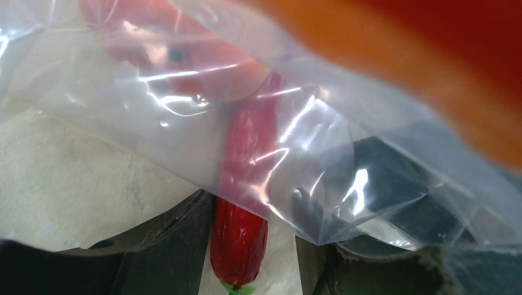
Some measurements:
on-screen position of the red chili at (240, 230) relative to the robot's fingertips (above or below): below
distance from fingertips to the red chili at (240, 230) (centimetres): 2.5
